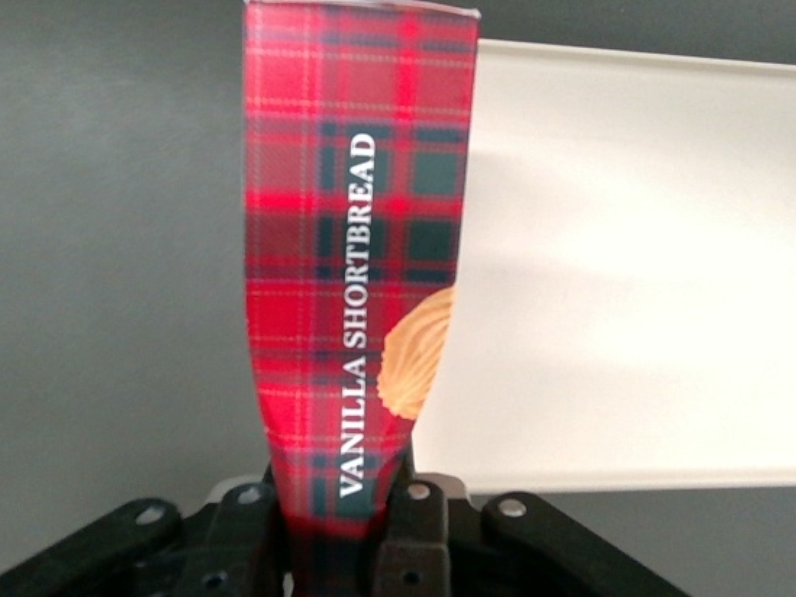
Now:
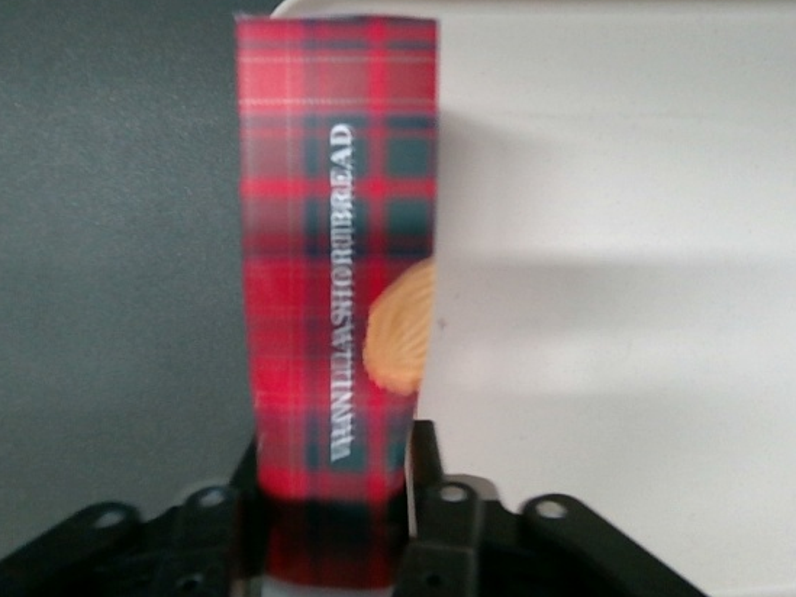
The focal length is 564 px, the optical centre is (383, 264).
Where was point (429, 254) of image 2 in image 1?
moved
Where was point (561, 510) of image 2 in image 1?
on the gripper
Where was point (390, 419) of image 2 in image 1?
moved
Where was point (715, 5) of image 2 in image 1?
[637, 67]
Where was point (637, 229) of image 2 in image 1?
[574, 215]
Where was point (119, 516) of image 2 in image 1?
on the gripper
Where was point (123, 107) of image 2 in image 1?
[235, 106]
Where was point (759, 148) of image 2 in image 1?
[659, 166]
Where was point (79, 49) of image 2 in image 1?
[208, 64]
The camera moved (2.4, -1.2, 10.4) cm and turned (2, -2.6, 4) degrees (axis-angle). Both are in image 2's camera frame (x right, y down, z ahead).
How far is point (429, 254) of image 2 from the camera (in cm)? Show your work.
Match in image 1: it moved, so can't triangulate
Depth ≈ 11.2 cm
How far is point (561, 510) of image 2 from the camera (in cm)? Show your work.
Match in image 1: it moves with the camera, so can't triangulate
Depth ≈ 10.6 cm
